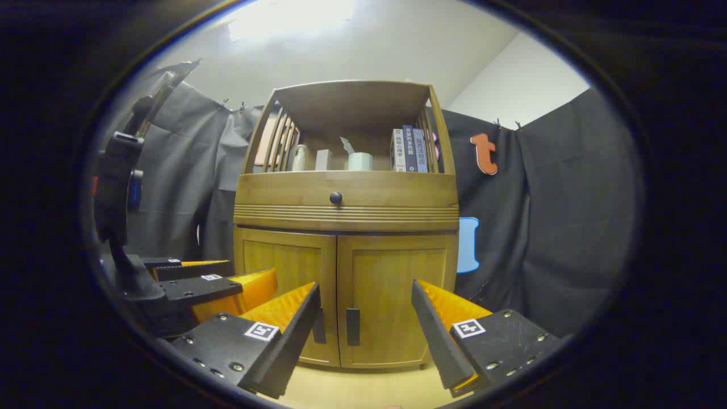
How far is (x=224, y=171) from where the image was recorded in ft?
2.57

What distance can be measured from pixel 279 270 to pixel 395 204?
305 mm

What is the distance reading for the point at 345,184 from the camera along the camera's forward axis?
385mm

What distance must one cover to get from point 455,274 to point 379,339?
0.25m

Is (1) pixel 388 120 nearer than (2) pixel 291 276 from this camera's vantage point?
No

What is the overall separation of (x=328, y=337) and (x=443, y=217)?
417 mm

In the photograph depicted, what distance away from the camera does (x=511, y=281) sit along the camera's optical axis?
646mm

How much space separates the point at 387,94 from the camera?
51.9 cm

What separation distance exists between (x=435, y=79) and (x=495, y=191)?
6.220 feet

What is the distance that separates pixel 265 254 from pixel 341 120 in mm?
645

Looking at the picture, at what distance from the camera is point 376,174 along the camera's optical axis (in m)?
0.39

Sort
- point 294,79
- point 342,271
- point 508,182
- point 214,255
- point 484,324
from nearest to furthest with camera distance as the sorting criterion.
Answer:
point 484,324
point 342,271
point 214,255
point 508,182
point 294,79

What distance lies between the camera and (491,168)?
879 mm

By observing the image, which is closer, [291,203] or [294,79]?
[291,203]

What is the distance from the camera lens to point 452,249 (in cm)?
35.7

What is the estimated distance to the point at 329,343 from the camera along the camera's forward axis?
33.1 centimetres

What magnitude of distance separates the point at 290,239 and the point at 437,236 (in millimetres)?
313

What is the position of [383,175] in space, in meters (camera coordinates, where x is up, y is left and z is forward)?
(0.083, -0.043, 0.388)

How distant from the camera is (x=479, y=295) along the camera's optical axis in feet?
2.50

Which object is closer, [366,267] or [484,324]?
[484,324]

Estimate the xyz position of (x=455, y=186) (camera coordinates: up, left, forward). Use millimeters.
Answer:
(60, -211, 383)

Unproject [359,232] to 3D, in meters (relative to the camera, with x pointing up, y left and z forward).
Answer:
(-0.055, 0.008, 0.373)

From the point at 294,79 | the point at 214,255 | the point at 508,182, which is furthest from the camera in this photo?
the point at 294,79
